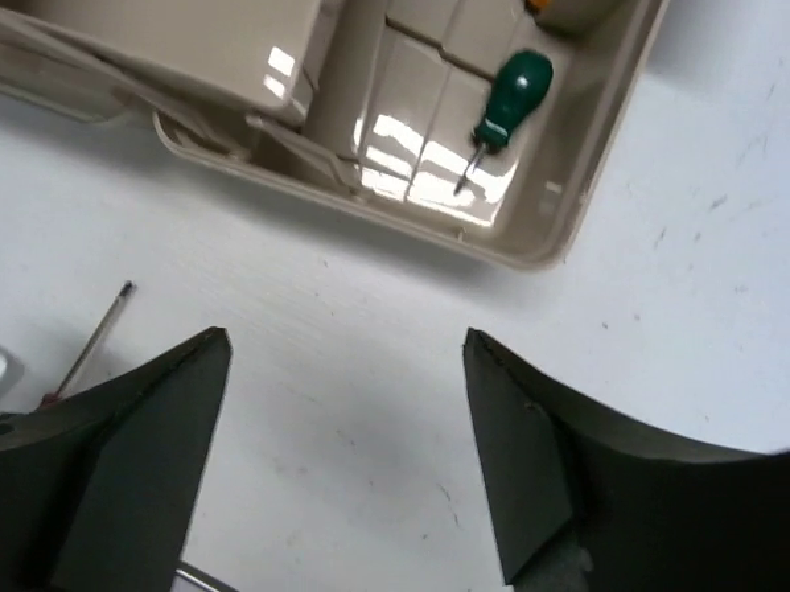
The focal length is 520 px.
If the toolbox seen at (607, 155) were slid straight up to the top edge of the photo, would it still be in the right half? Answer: yes
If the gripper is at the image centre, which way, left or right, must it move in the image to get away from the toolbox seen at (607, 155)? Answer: left
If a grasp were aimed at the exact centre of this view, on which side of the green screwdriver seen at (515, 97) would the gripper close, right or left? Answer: left
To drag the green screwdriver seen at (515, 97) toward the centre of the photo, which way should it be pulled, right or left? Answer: left
